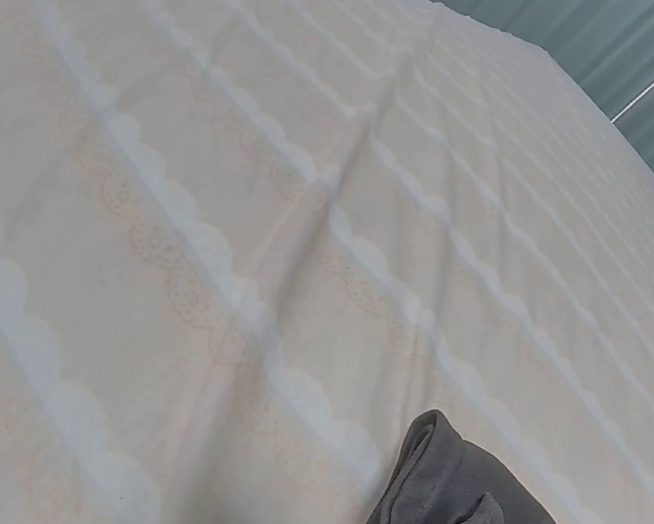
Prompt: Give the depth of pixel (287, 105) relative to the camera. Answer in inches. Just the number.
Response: 10.3

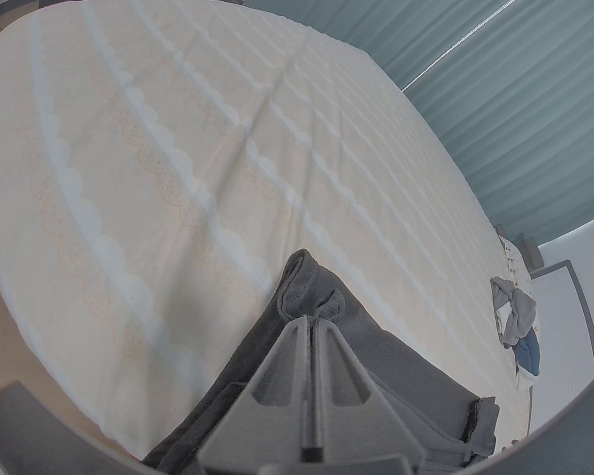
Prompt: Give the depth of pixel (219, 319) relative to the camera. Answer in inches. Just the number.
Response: 5.0

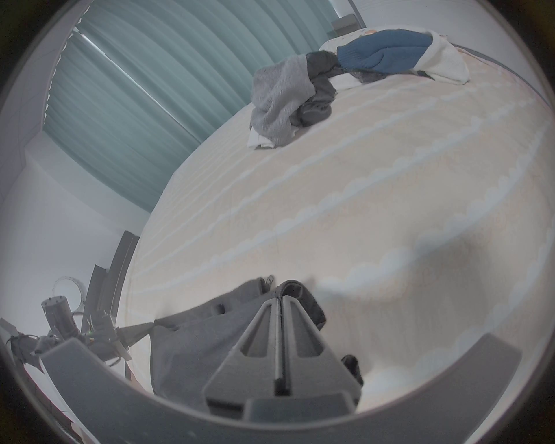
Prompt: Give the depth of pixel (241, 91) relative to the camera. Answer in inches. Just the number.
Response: 39.8

